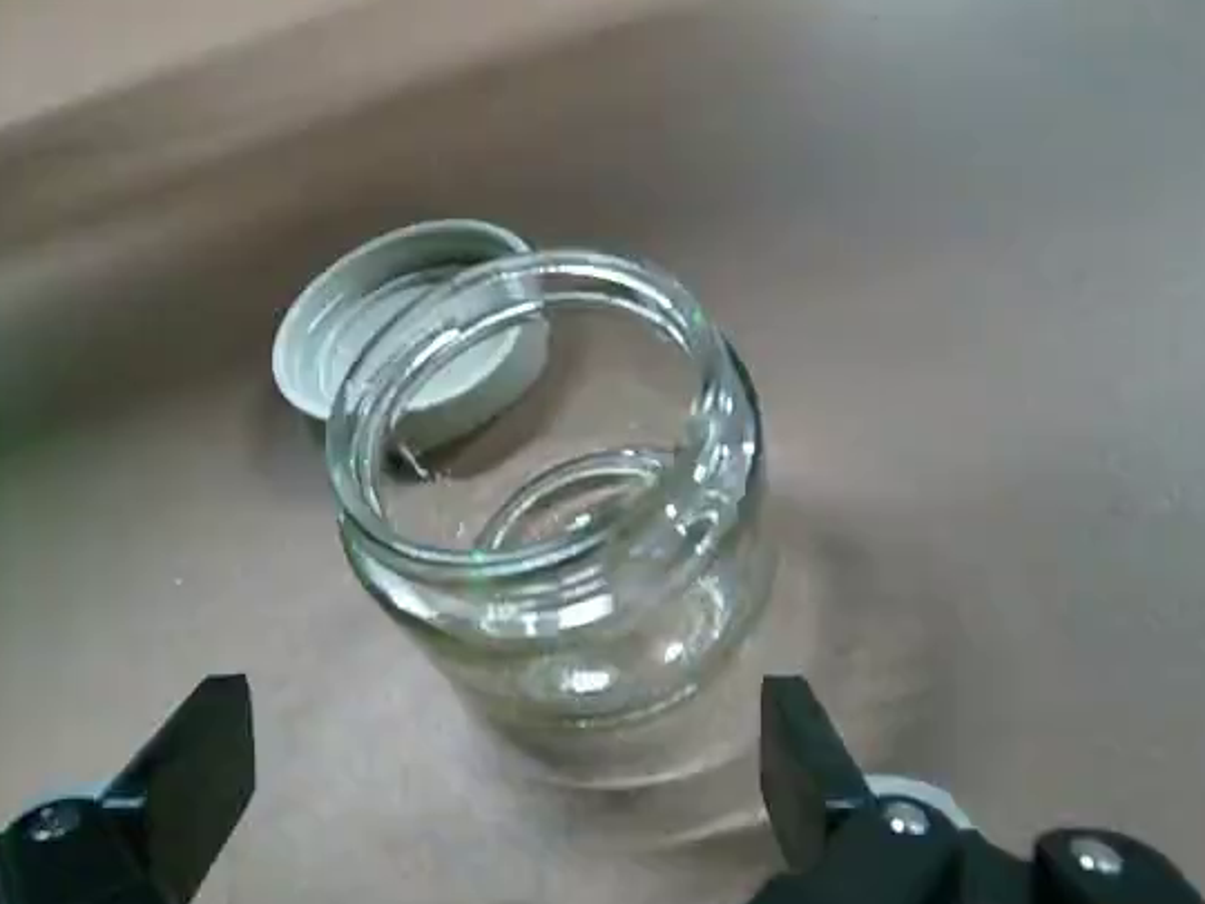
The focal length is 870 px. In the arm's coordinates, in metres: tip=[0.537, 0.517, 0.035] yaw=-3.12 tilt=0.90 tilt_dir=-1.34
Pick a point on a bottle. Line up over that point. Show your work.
Bottle: pixel (554, 516)
Where the gripper would land: (562, 755)
Error right in the picture: about -0.002 m
Error up in the picture: about 0.059 m
Picture right, in the arm's axes = (cos(yaw), sin(yaw)) = (cos(-3.12), sin(-3.12)) = (-1.000, -0.022)
Picture up, in the arm's axes = (-sin(yaw), cos(yaw)) = (0.022, -1.000)
Move = error right * picture right + error up * picture up = -0.002 * (-1.000, -0.022) + 0.059 * (0.022, -1.000) = (0.003, -0.059) m
Goal = tip + move = (0.537, 0.517) + (0.003, -0.059) = (0.540, 0.458) m
Distance to move = sqrt(0.003^2 + (-0.059)^2) = 0.059 m
Lined up before moving (within 0.02 m)? 0.059 >= 0.02, so no
